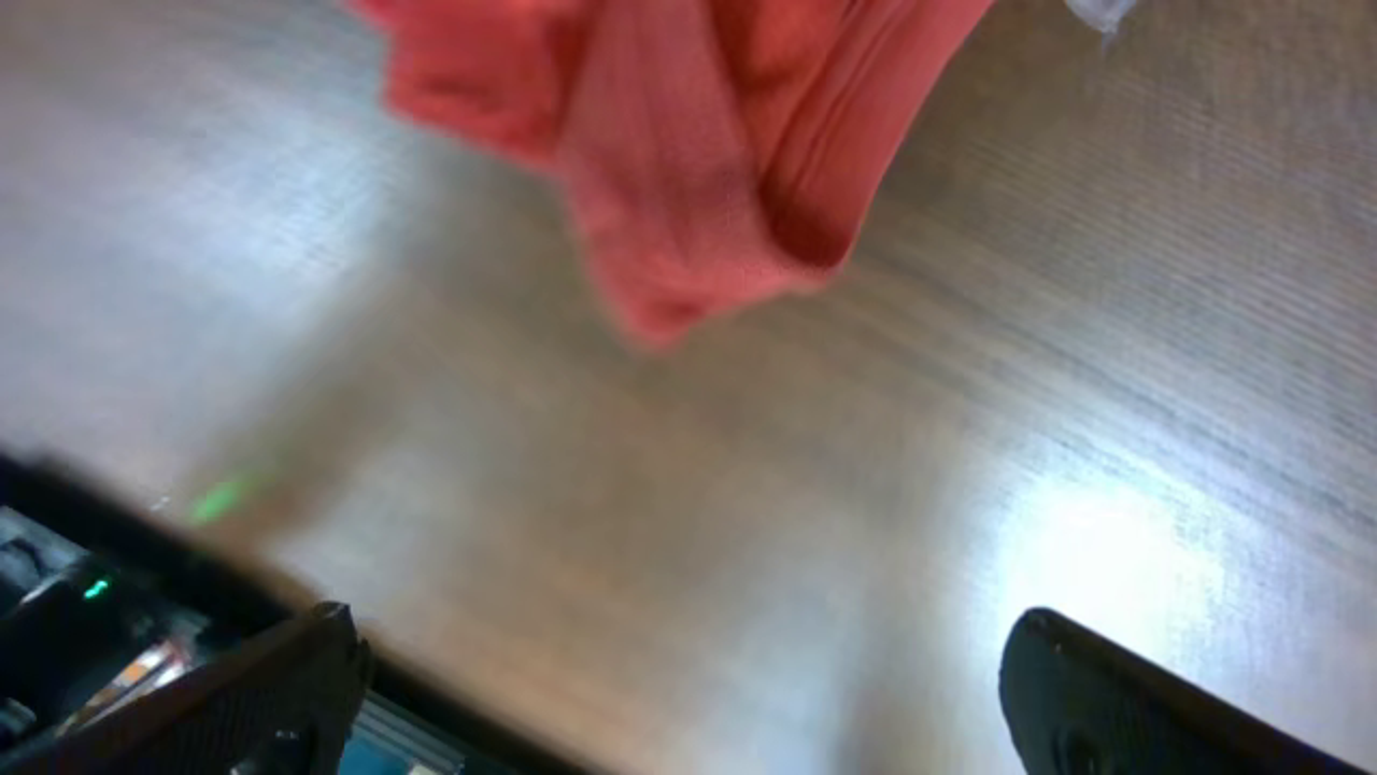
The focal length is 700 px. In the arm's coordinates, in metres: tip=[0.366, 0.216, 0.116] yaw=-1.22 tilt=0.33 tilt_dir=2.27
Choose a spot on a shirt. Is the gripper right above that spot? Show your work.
Shirt: pixel (689, 175)
Where the gripper would land: (820, 290)
Error right in the image: about -0.019 m
Error up in the image: about 0.046 m
Image right, in the arm's axes = (cos(yaw), sin(yaw)) = (cos(-1.22), sin(-1.22)) = (0.344, -0.939)
Image up, in the arm's axes = (-sin(yaw), cos(yaw)) = (0.939, 0.344)
Move = error right * image right + error up * image up = -0.019 * (0.344, -0.939) + 0.046 * (0.939, 0.344) = (0.037, 0.034) m
Target = tip + move = (0.366, 0.216) + (0.037, 0.034) = (0.403, 0.250) m
Distance to move = sqrt(0.037^2 + 0.034^2) = 0.050 m
Lined up (within 0.02 m)? 0.050 >= 0.02, so no
